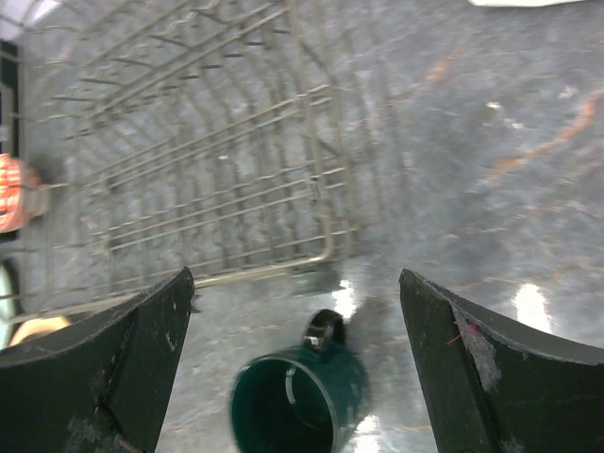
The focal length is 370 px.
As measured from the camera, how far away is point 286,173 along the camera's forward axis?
14.49 inches

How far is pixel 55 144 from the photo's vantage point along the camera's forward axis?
56.5 cm

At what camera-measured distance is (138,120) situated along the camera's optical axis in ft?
1.57

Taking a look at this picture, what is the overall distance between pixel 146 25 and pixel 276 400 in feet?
1.61

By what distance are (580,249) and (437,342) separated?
0.21 meters

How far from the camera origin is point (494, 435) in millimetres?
79

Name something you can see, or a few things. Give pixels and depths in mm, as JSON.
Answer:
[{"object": "mug", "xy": [296, 401], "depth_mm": 317}]

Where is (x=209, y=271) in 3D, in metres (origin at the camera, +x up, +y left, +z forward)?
(-0.048, 0.099, 0.402)

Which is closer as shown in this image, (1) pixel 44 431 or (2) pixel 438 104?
(1) pixel 44 431

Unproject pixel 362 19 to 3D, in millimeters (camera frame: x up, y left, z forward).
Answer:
(197, -59, 346)

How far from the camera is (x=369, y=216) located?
32.5 centimetres

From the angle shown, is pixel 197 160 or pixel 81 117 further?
pixel 81 117

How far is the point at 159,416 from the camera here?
4.51 inches

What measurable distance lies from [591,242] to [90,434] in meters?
0.30

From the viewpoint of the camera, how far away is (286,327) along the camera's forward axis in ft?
1.16

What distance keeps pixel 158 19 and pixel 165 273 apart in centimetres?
33.2

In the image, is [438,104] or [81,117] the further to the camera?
[81,117]

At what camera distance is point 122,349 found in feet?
0.30
